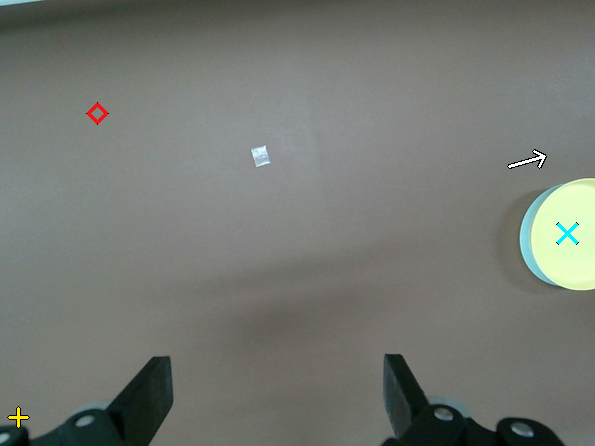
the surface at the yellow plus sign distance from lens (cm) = 60.7
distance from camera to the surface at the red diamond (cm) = 56.6
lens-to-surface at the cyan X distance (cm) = 60.0
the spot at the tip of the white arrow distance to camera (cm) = 60.3
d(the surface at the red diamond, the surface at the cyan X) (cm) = 79.3
